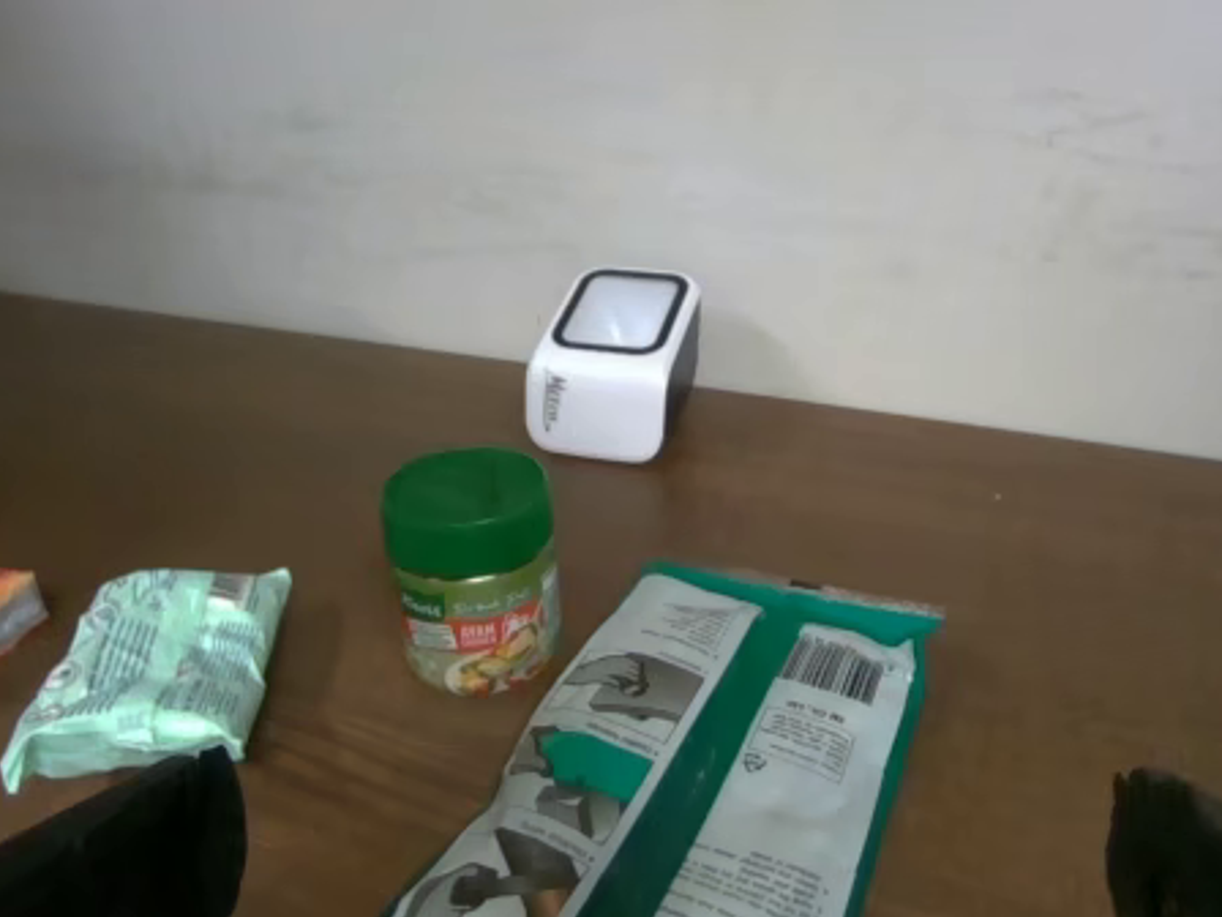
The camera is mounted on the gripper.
(1) Excluding the object nearer the left edge of the view, which one remains, the jar or the green package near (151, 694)?
Solution: the jar
(2) Discarding the one that sits higher in the picture, which of the jar or the green package is kept?
Solution: the green package
(3) If the jar is pushed straight away from the green package, which way does the jar slide in the image, left or right?
Solution: right
(4) If the photo were rotated 90 degrees clockwise, which would be further right: the green package or the jar?
Solution: the jar
